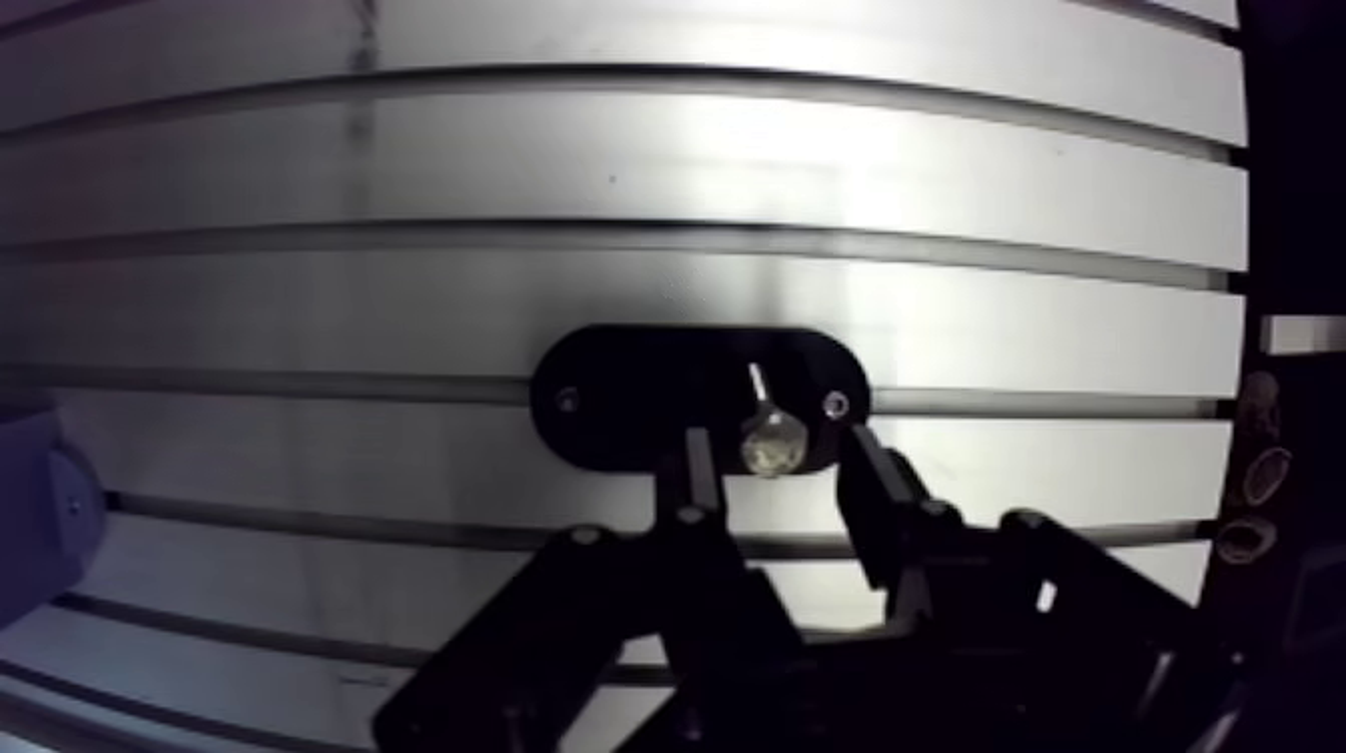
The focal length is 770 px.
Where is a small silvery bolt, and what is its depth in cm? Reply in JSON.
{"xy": [774, 447], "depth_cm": 18.8}
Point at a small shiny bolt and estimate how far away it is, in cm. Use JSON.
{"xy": [834, 403], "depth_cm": 23.2}
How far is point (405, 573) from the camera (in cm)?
25.2
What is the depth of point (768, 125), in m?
0.227
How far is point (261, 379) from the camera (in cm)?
24.8
